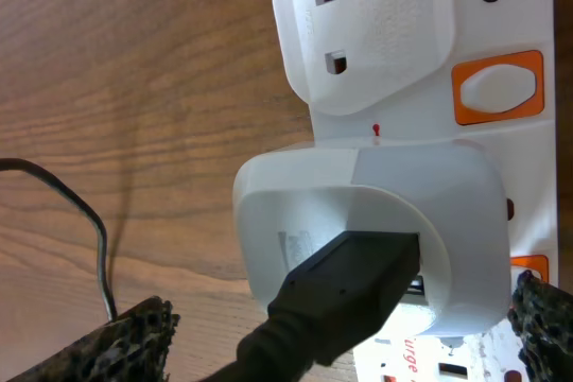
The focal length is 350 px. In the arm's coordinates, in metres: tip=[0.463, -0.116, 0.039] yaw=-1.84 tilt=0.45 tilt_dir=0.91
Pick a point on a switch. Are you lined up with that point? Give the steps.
Switch: pixel (499, 88)
Where the gripper would land: (380, 246)
Offset right in the picture ≈ 0.036 m
Offset up in the picture ≈ 0.060 m
Picture right, in the arm's axes = (cos(yaw), sin(yaw)) = (cos(-1.84), sin(-1.84)) = (-0.266, -0.964)
Picture up, in the arm's axes = (-sin(yaw), cos(yaw)) = (0.964, -0.266)
Move = offset right · picture right + offset up · picture up = 0.036 · (-0.266, -0.964) + 0.060 · (0.964, -0.266) = (0.048, -0.051) m
Goal = tip + move = (0.463, -0.116) + (0.048, -0.051) = (0.511, -0.167) m
Length of the move = √(0.048² + (-0.051)²) = 0.070 m
Lined up (within 0.02 m)? 0.070 ≥ 0.02, so no
